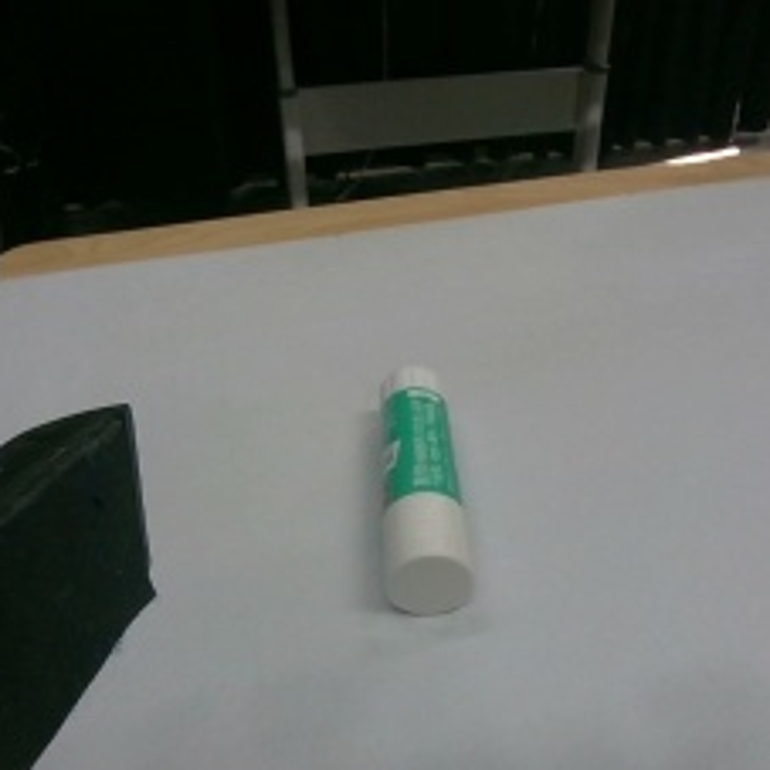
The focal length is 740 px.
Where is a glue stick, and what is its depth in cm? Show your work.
Pixel: (425, 534)
Endpoints: (386, 490), (461, 489)
Size in pixels = √((461 − 386)² + (490 − 489)²) = 75 px
Actual size ≈ 2.3 cm
Distance from the camera = focal length × actual size ÷ size in pixels = 740 × 2.3 ÷ 75 = 22.7 cm
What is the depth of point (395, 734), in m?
0.188
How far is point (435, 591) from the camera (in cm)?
21.1
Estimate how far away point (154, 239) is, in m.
0.477
